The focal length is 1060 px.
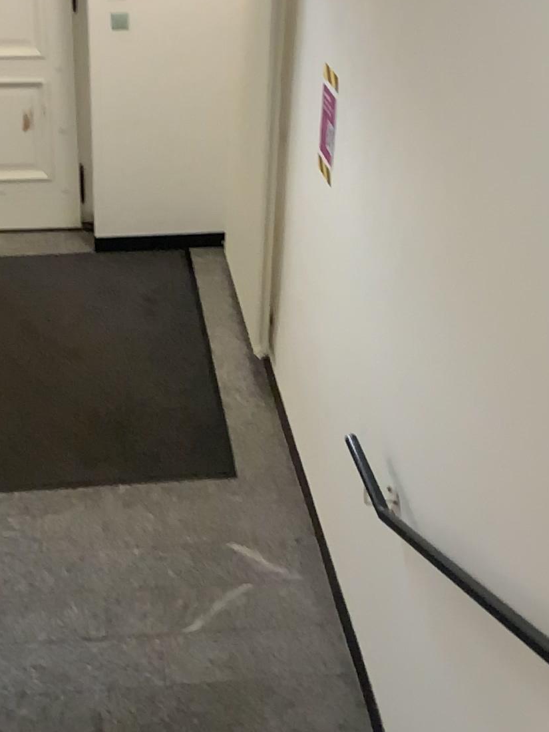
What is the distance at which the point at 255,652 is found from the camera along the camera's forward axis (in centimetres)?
352

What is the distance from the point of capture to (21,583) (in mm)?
3725

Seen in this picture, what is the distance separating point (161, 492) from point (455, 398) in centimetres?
195

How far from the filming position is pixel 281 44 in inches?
161

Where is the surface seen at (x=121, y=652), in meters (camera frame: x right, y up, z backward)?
(-0.49, -0.91, -3.49)

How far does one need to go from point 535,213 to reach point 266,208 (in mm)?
2664

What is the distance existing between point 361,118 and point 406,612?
4.63 feet

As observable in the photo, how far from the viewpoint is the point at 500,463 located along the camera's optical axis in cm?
219

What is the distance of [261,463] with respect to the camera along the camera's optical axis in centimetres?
432

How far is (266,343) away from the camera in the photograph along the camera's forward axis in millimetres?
4896

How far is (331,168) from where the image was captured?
3531 millimetres

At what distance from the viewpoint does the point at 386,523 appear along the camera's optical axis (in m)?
3.12

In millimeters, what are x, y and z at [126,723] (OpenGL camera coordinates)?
(-444, -1054, -3272)

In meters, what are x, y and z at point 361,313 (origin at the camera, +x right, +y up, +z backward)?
(0.27, 0.16, -3.29)

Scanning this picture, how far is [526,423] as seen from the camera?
2.04m
